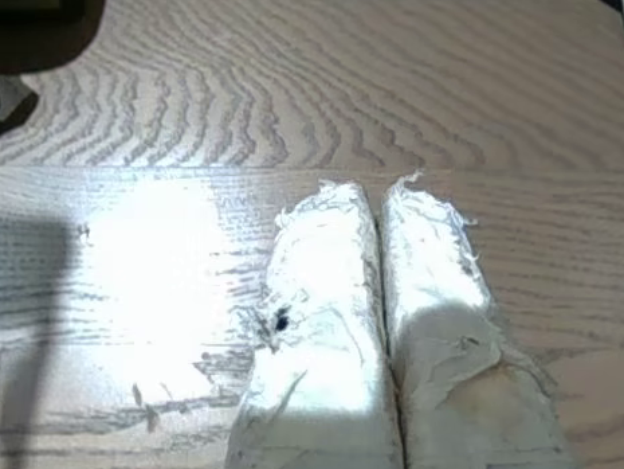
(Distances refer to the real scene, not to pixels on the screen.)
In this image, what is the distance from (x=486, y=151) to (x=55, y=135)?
32.7cm

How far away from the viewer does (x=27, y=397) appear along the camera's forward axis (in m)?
0.626

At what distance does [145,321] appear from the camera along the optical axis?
2.085 ft

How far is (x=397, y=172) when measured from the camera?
0.654m

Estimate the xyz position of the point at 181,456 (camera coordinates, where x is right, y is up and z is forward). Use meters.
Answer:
(-0.095, -0.161, 0.620)

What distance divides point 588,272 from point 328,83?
0.791ft

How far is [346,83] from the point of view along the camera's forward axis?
2.190 feet

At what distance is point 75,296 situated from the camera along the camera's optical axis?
638 mm

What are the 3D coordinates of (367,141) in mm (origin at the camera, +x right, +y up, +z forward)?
(41, 69, 660)

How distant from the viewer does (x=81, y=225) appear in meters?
0.646

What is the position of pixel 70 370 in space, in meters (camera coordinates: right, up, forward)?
(-0.178, -0.100, 0.630)

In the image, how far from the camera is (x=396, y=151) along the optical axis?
0.659 m

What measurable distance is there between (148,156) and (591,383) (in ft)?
1.211

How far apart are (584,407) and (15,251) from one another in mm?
435

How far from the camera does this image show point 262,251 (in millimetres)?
642

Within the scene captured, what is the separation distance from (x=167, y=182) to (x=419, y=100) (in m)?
0.201

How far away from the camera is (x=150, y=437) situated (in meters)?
0.622

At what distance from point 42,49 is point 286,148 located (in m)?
0.204
